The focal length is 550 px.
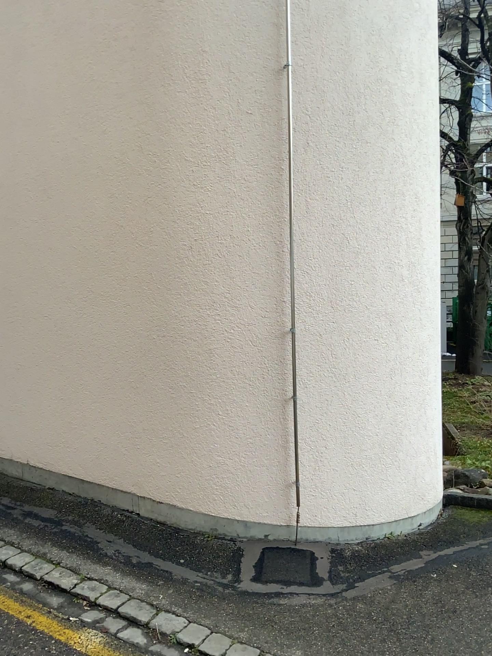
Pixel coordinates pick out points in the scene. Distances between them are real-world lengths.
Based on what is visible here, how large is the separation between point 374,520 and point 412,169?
2287 mm

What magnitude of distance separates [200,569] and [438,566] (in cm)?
134

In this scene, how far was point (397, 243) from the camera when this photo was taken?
3.49 m

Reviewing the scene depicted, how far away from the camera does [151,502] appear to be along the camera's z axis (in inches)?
140

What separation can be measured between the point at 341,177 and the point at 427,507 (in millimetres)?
2314

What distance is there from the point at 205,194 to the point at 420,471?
2.33 m

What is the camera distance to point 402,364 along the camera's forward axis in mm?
3566

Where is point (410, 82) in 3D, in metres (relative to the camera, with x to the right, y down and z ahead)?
(1.07, -1.55, 3.54)

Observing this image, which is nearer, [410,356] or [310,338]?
[310,338]

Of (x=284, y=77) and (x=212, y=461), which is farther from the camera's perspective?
(x=212, y=461)

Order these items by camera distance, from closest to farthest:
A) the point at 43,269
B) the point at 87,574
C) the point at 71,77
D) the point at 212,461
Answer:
the point at 87,574 < the point at 212,461 < the point at 71,77 < the point at 43,269

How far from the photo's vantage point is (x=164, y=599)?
277 centimetres

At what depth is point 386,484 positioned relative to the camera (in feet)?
11.5

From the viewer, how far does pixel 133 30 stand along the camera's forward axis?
130 inches

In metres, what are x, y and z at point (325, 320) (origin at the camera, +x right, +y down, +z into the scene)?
(0.48, 0.00, 3.25)

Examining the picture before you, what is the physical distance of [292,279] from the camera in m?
3.18

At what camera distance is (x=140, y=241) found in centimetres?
341

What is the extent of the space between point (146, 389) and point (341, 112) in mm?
2069

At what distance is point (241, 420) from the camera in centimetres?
328

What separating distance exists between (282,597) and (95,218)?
2.52m

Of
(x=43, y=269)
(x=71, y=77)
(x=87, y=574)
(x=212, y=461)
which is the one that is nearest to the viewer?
(x=87, y=574)

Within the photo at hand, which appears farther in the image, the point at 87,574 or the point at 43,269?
the point at 43,269

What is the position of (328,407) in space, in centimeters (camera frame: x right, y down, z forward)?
(50, 52, 329)
